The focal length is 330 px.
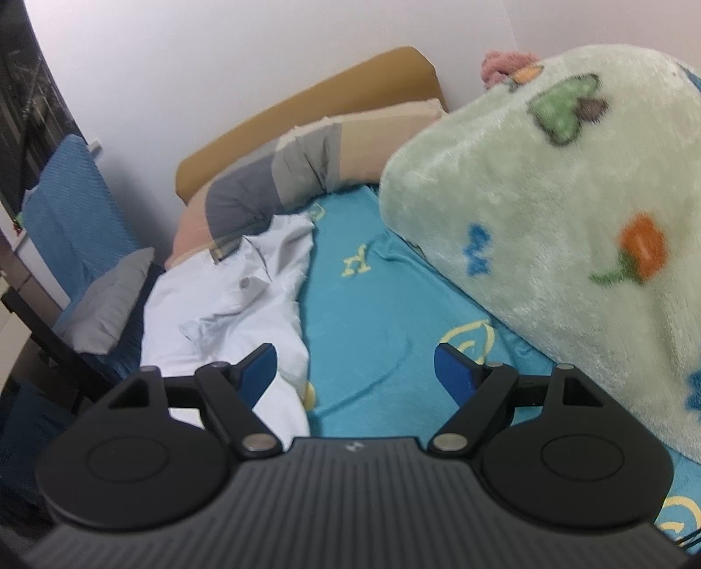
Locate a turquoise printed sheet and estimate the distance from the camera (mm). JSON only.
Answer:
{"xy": [386, 301], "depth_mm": 369}

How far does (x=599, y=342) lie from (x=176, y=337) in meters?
0.545

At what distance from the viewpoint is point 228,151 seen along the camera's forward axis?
82.9cm

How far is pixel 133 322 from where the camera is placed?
783 mm

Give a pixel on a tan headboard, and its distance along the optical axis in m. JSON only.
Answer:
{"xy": [306, 109], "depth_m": 0.804}

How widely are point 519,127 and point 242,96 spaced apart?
0.896 meters

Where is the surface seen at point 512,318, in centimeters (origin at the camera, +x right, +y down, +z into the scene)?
(13.8, 4.0, 26.4)

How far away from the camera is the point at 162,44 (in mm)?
706

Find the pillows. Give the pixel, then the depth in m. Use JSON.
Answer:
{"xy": [272, 187], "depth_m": 0.597}

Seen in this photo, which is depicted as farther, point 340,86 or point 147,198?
point 147,198

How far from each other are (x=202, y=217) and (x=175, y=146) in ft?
1.707

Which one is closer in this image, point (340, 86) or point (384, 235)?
point (384, 235)

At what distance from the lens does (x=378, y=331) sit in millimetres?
340

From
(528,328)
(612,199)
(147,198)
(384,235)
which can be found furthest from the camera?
(147,198)

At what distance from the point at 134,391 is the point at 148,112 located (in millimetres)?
1143

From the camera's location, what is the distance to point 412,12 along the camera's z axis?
737 millimetres

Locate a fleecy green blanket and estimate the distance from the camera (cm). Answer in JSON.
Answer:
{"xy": [569, 228], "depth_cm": 19.7}

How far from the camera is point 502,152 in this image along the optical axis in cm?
24.3

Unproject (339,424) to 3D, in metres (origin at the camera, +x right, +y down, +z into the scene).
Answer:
(-0.014, 0.136, 0.270)

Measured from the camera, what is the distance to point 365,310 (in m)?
0.368

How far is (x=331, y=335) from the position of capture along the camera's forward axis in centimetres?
35.7
